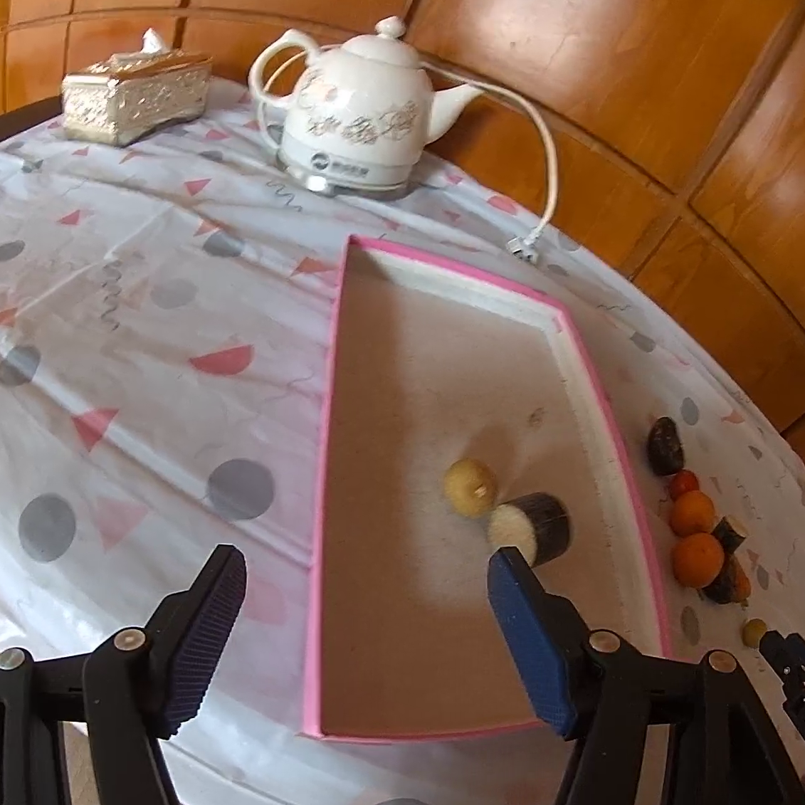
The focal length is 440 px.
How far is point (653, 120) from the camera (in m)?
0.309
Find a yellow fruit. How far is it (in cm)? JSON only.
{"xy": [469, 480], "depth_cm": 20.0}
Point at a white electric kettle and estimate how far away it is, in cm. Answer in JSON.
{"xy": [362, 111], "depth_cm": 31.7}
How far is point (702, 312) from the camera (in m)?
0.426
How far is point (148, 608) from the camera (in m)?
0.149
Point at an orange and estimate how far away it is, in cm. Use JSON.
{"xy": [698, 557], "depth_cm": 23.2}
